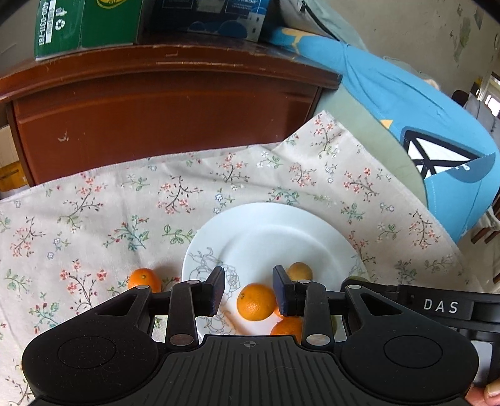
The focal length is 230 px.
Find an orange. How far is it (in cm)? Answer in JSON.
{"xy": [256, 302], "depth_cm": 17.6}
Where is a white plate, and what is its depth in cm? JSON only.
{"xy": [250, 239], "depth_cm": 25.4}
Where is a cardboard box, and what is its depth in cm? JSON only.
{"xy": [237, 18], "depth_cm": 34.2}
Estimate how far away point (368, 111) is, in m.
0.294
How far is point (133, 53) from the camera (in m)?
0.164
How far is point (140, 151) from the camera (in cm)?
27.3
